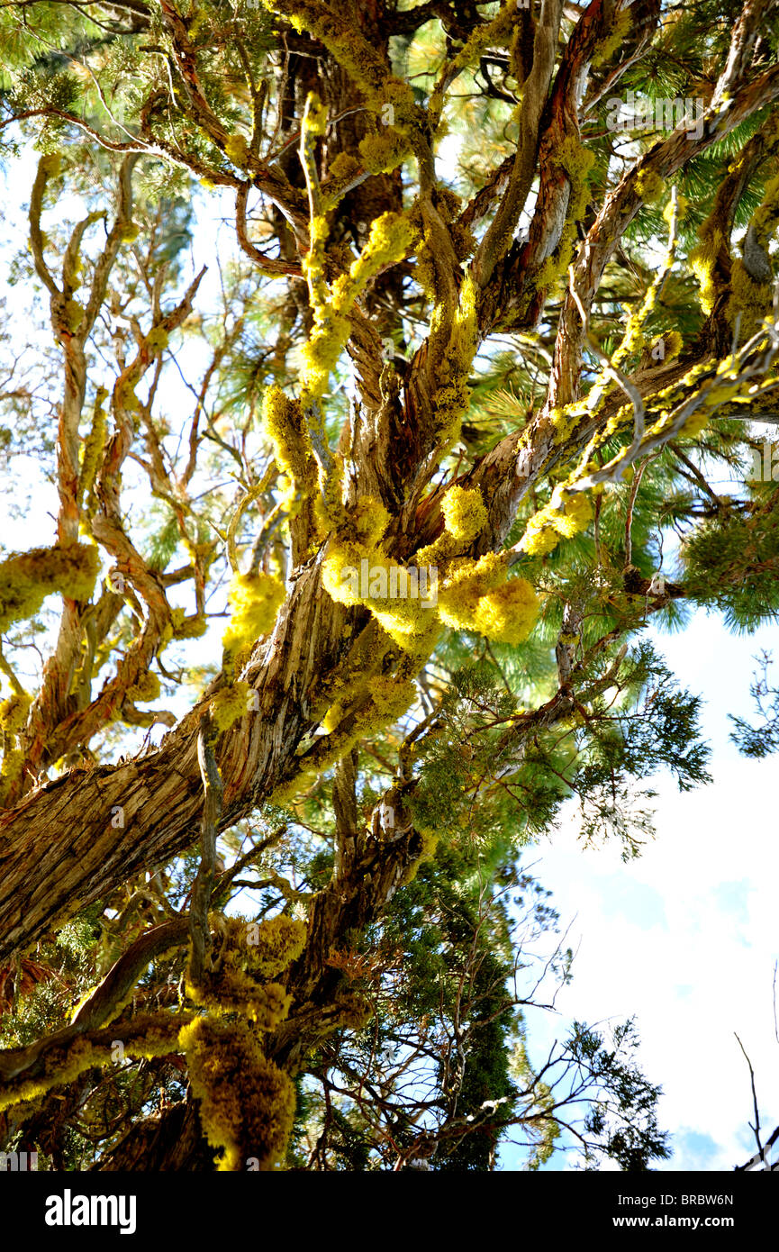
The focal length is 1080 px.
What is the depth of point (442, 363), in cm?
174.2
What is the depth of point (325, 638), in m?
1.676
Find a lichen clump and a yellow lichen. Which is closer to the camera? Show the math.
Lichen clump: at (238, 1093), depth ≈ 143.3 cm
Yellow lichen: at (93, 449), depth ≈ 211.7 cm
Comparison: 143.3 < 211.7
Closer to the camera: lichen clump
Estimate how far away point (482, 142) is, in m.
2.817
